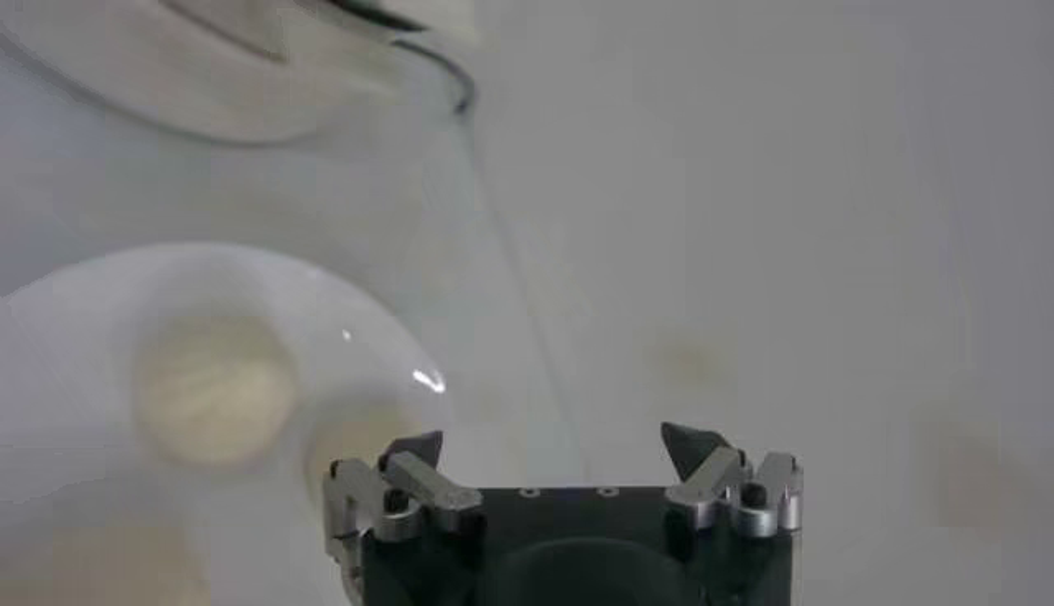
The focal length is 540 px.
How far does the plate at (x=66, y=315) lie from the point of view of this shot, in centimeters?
24.8cm
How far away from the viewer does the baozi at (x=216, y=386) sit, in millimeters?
301mm
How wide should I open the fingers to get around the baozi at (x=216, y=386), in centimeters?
8.5cm
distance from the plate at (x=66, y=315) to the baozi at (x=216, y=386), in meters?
0.077m
